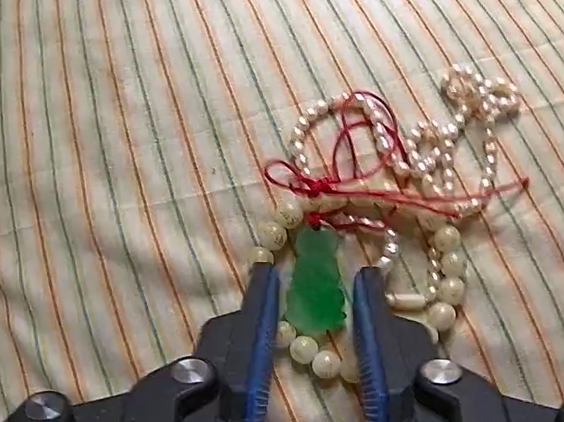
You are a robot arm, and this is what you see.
real length of the green pendant at pixel x=316, y=291, in metres? Just the number. Answer: 0.030
How far from the camera would you say the green pendant at pixel x=316, y=291 is, in metres? Just the number. Answer: 0.128
Can I get the width of the green pendant at pixel x=316, y=291, in metres? Just the number. Answer: 0.014
